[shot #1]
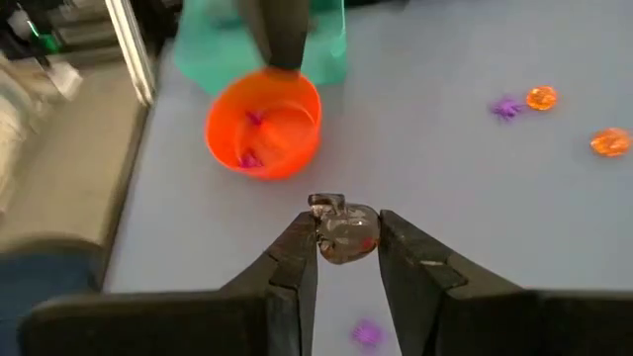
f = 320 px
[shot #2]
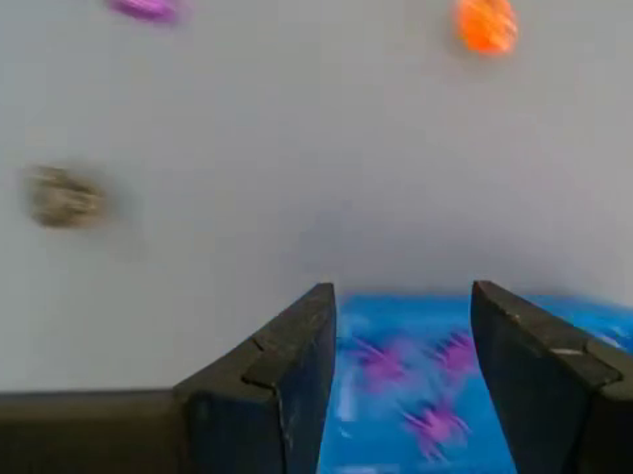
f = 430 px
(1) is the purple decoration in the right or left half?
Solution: Right
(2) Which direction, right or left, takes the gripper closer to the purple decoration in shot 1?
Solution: Right
